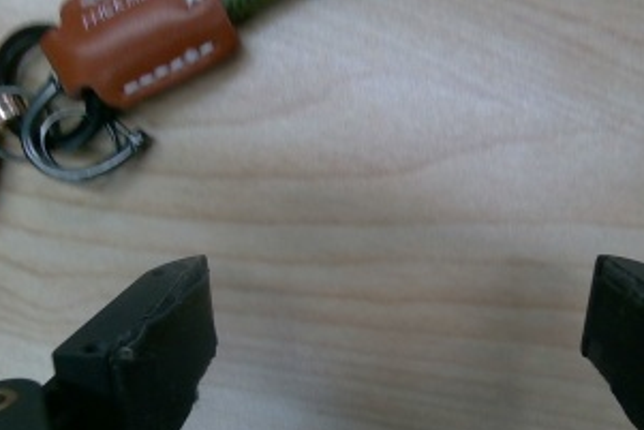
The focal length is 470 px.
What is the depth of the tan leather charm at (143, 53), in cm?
9.7
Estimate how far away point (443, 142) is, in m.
0.11
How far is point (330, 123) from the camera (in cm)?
11.2
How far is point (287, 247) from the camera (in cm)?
11.6
